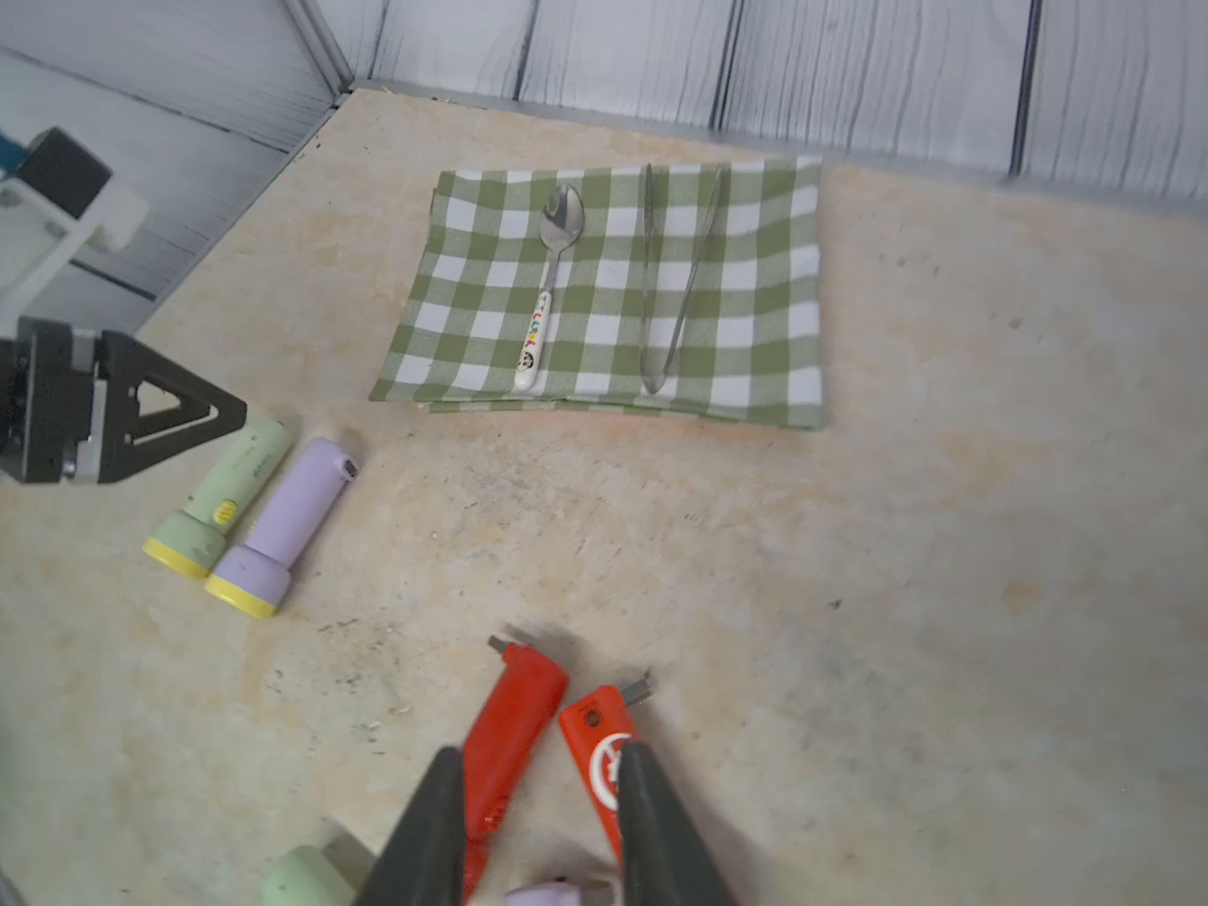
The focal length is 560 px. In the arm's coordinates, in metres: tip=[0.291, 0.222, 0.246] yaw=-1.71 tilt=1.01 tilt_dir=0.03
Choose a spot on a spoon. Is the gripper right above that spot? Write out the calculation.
Spoon: at (565, 211)
Spot straight below the gripper: (661, 780)
Error right in the image ≈ -0.040 m
Error up in the image ≈ 0.365 m
Image right, in the arm's axes = (cos(yaw), sin(yaw)) = (cos(-1.71), sin(-1.71)) = (-0.139, -0.990)
Image up, in the arm's axes = (-sin(yaw), cos(yaw)) = (0.990, -0.139)
Move = error right * image right + error up * image up = -0.040 * (-0.139, -0.990) + 0.365 * (0.990, -0.139) = (0.367, -0.011) m
Goal = tip + move = (0.291, 0.222) + (0.367, -0.011) = (0.658, 0.211) m
Distance to move = sqrt(0.367^2 + (-0.011)^2) = 0.367 m
Lined up (within 0.02 m)? 0.367 >= 0.02, so no
